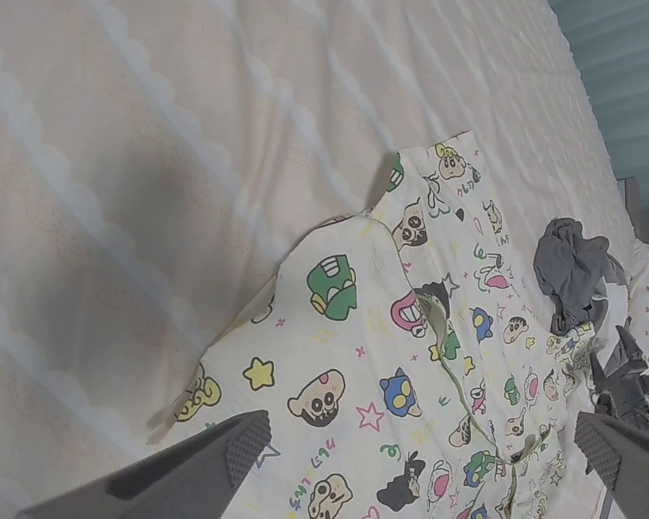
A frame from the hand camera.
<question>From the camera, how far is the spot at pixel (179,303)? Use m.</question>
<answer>0.19 m.</answer>
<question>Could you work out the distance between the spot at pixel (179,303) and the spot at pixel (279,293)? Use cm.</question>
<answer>6 cm.</answer>
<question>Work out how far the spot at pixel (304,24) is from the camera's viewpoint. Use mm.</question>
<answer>244 mm.</answer>
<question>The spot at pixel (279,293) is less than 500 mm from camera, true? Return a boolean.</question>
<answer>True</answer>
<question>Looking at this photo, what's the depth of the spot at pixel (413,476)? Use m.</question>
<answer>0.27 m.</answer>
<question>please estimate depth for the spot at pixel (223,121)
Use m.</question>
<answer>0.21 m.</answer>
